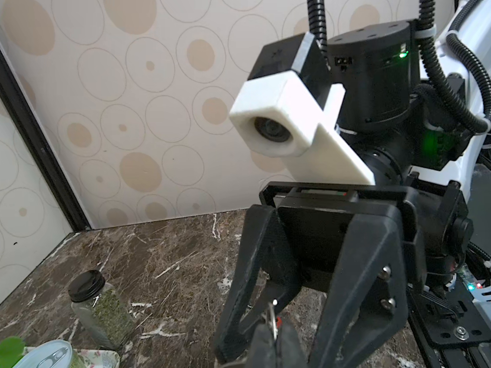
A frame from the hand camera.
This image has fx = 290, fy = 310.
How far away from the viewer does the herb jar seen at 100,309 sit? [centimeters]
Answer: 39.1
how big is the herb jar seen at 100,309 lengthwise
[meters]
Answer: 0.113
